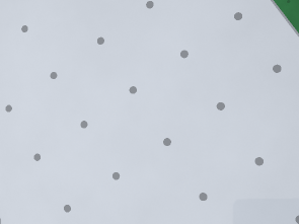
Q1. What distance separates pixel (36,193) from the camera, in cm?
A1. 22.6 centimeters

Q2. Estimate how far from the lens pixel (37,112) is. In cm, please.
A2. 22.9 centimeters

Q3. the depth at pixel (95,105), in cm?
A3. 22.1 centimeters

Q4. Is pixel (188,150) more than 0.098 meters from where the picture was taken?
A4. Yes

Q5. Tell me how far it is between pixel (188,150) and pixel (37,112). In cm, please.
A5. 10.4 centimeters

